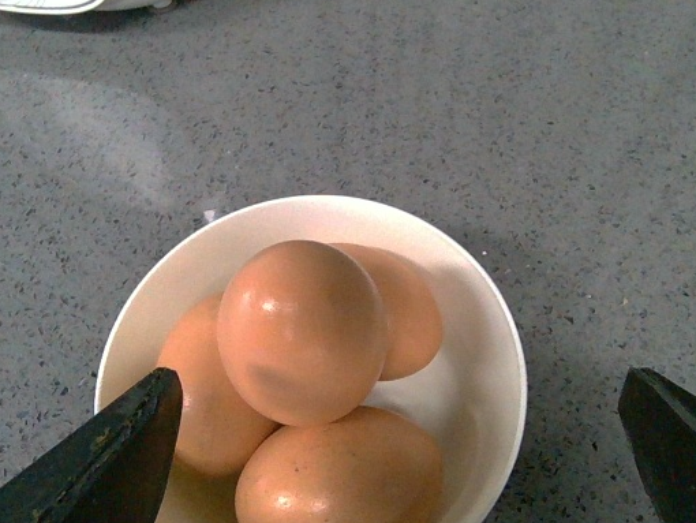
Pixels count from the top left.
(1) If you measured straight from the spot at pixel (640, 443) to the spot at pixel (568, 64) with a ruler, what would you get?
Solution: Somewhere around 24.8 cm.
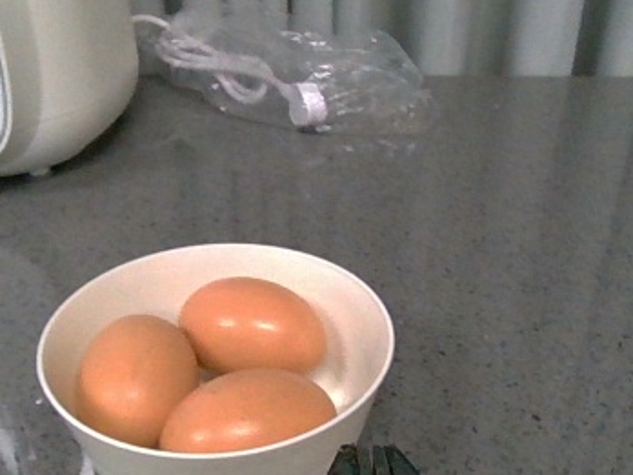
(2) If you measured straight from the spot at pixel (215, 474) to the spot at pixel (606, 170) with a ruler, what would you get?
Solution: Somewhere around 38.7 cm.
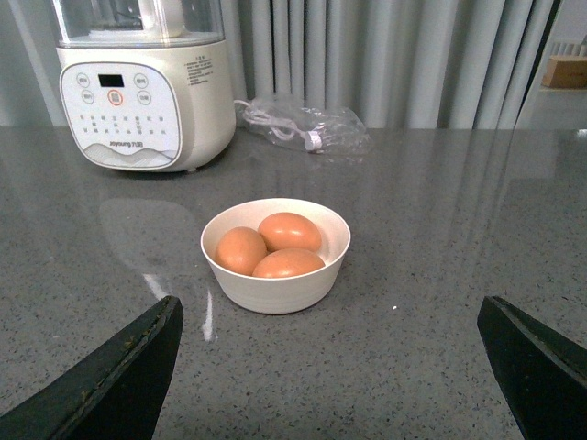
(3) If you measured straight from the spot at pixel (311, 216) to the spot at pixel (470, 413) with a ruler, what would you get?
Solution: Somewhere around 19.0 cm.
